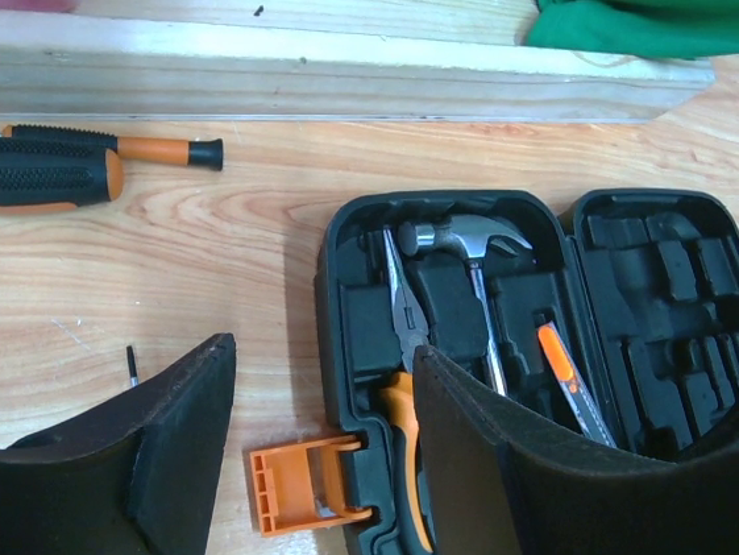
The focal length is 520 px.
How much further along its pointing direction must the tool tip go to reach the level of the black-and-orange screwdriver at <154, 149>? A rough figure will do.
12cm
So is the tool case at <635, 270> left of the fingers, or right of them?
right
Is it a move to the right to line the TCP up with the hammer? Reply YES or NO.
YES
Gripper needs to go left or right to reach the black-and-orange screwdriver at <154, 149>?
left
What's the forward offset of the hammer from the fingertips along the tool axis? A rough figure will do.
11cm
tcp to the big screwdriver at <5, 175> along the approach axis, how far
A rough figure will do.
8cm
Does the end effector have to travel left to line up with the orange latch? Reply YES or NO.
YES
